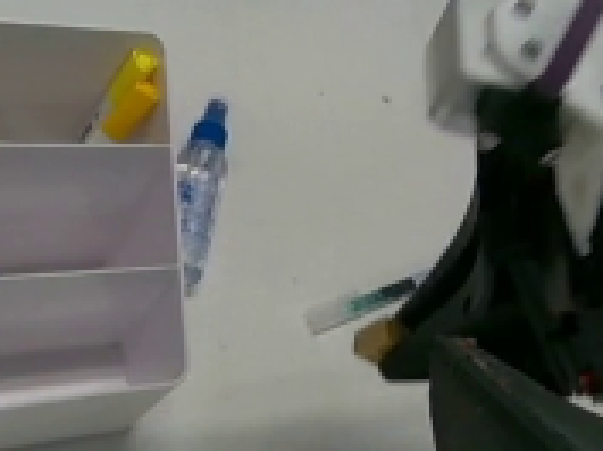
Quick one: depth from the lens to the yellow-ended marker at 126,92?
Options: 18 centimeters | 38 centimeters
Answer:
38 centimeters
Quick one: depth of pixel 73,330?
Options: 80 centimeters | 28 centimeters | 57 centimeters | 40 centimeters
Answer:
40 centimeters
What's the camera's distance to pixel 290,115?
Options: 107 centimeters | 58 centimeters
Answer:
58 centimeters
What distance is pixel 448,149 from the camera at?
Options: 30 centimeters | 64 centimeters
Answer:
64 centimeters
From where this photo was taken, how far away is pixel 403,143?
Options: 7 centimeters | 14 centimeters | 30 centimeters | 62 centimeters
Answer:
62 centimeters
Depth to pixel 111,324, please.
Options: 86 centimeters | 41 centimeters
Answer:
41 centimeters
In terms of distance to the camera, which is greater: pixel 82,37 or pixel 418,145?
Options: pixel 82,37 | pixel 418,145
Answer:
pixel 418,145
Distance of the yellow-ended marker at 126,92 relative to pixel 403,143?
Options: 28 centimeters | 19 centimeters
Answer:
28 centimeters
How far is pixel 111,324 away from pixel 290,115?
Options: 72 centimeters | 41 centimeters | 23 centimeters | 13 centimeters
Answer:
23 centimeters
